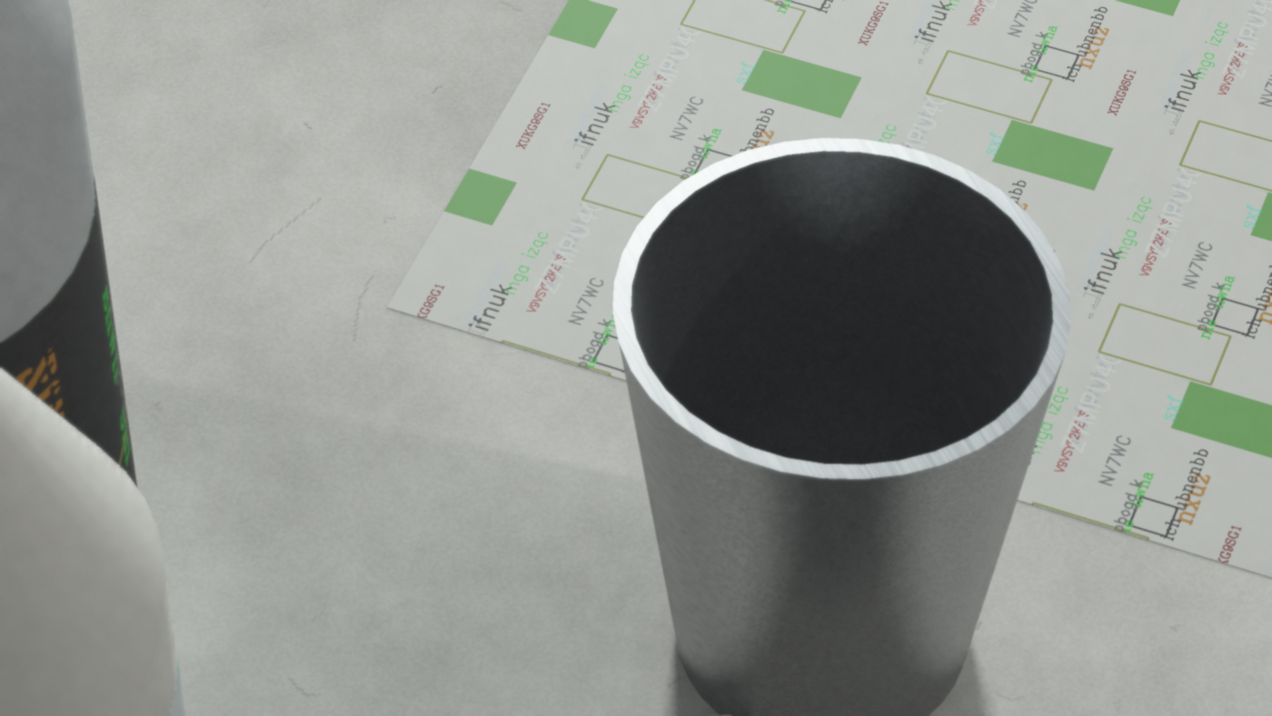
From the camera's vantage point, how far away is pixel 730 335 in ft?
2.450

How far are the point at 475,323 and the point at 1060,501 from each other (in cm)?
12.3

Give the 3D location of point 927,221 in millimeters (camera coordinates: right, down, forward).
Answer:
(52, -24, 731)

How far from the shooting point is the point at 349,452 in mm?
800

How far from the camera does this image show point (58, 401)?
0.640 m

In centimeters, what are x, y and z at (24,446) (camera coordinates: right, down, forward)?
(-8.3, 1.2, 55.7)

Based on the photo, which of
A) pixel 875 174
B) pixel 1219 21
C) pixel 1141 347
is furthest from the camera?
pixel 1219 21

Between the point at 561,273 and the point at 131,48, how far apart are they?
11.3cm

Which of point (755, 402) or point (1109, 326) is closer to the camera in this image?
point (755, 402)

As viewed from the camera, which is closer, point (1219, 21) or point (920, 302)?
point (920, 302)

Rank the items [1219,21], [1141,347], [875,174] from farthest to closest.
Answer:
[1219,21] > [1141,347] > [875,174]

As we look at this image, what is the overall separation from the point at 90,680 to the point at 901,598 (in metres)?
0.189

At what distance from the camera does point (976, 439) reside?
2.237 ft

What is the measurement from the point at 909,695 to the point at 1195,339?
11.7 cm

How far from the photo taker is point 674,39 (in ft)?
2.873

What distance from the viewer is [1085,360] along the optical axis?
816 millimetres

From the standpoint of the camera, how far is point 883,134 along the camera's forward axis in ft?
2.812

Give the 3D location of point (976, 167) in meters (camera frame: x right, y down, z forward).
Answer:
(0.071, -0.039, 0.851)

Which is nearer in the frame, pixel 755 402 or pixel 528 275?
pixel 755 402

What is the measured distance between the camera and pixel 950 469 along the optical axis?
681 millimetres

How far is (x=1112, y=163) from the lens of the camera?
2.795 ft

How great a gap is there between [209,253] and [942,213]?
0.177m

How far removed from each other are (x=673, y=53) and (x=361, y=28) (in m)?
0.067
